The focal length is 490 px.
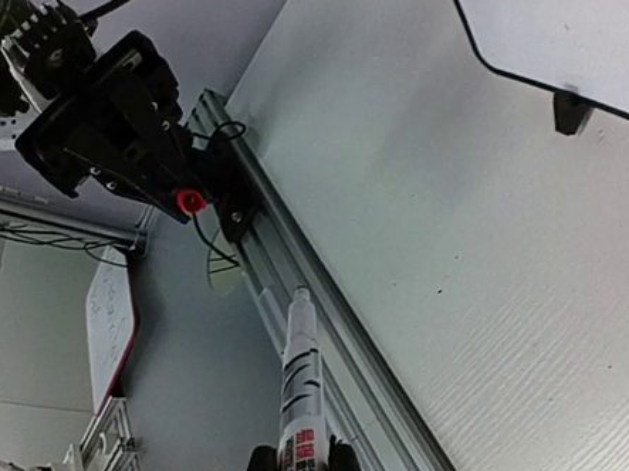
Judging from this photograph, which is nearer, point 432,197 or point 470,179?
point 470,179

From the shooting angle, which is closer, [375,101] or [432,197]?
[432,197]

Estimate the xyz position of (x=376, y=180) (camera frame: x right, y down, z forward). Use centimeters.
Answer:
(6.0, -5.3, 46.8)

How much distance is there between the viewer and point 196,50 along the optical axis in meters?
0.71

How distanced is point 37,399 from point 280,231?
153.5 cm

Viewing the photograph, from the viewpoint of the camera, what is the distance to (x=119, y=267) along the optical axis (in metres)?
0.92

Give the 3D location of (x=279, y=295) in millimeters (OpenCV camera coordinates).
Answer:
(-39, 66, 534)

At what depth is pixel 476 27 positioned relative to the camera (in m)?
0.33

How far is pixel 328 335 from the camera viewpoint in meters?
0.46

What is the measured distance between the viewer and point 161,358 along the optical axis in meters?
0.73

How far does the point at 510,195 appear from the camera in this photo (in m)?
0.35

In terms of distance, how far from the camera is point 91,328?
97.4cm

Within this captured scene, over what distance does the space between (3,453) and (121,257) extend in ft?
4.65

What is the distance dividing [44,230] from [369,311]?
2.115 feet

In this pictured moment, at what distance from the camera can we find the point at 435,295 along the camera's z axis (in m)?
0.39

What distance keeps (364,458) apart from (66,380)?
5.204ft

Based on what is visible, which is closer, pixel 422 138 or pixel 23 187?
pixel 422 138
